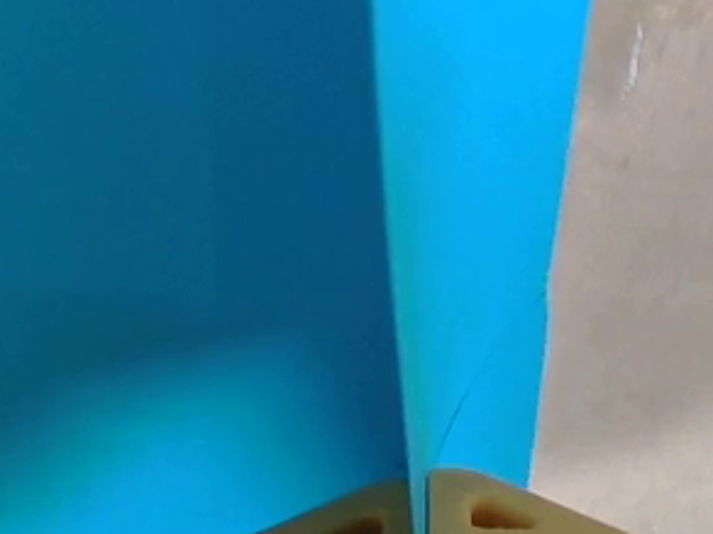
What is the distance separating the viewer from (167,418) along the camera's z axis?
10.7cm

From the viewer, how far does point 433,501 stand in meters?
0.085

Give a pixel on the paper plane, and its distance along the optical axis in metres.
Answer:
[230,79], 0.097 metres

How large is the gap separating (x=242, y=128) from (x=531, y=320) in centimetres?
7.5

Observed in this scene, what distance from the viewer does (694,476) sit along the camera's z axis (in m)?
0.232

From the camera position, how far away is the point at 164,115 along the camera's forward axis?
3.70 inches

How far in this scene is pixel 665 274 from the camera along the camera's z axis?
0.614 feet

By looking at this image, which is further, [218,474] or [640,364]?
[640,364]

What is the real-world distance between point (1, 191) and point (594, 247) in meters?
0.107

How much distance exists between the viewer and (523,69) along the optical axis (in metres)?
0.134

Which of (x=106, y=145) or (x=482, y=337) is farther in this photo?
(x=482, y=337)

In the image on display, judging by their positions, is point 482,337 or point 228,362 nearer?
point 228,362

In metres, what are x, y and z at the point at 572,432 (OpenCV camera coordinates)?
(0.041, 0.031, 0.181)

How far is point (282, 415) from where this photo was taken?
0.117 metres

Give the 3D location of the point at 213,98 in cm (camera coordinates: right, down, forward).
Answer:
(-1.4, -1.7, 9.7)

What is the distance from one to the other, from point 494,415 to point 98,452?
2.96 inches

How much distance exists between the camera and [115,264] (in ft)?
0.316

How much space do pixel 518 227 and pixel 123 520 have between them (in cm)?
7.2
